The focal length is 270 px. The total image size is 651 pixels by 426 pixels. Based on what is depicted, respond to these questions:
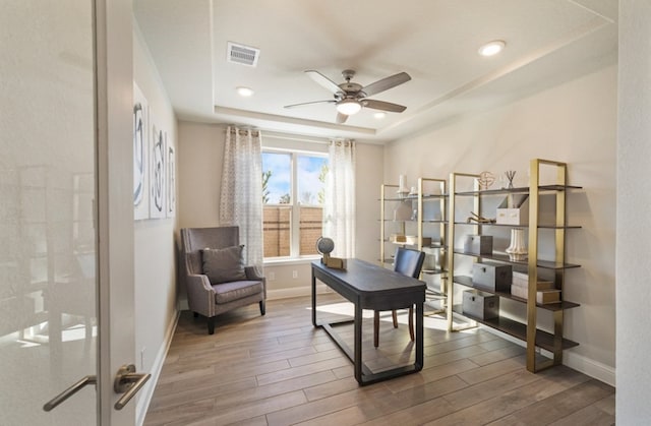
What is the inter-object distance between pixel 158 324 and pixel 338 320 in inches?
74.9

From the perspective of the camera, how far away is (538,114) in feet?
8.67

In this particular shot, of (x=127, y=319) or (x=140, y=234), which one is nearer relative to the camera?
(x=127, y=319)

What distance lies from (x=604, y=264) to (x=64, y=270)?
3196mm

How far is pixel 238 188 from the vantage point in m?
3.89

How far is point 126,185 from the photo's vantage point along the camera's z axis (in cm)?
80

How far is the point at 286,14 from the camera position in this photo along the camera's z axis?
5.87 ft

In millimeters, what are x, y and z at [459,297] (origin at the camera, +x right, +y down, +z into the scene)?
(1701, 1073, 3488)

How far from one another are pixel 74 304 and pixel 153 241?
1.84 m

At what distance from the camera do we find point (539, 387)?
6.89ft

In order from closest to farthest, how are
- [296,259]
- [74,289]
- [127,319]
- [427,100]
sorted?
1. [74,289]
2. [127,319]
3. [427,100]
4. [296,259]

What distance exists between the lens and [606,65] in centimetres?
214

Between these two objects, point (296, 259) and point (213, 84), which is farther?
point (296, 259)

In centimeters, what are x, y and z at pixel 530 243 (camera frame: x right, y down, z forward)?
(174, 26, 233)

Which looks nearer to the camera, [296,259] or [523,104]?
[523,104]

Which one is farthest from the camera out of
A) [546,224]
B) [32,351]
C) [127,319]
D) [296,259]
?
[296,259]

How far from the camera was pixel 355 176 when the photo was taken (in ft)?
15.3

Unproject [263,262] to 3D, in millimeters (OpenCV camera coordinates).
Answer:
(-925, 749, 4125)

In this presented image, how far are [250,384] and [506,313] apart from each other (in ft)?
8.70

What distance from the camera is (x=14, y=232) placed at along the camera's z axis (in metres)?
0.42

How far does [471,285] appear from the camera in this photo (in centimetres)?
293

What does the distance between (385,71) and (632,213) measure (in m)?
2.03

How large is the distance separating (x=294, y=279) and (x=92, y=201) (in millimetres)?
3858
